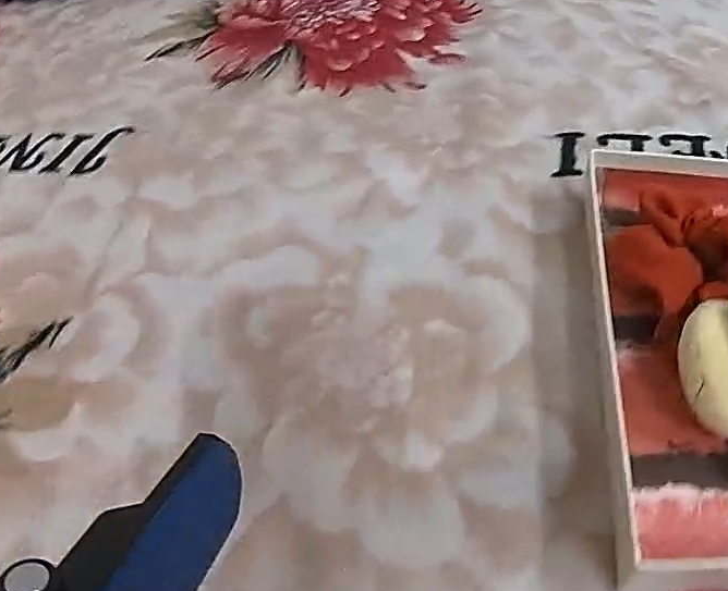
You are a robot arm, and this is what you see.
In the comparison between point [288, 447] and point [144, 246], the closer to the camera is point [288, 447].
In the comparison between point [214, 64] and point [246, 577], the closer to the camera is point [246, 577].
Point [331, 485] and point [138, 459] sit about 3.5 inches from each other.
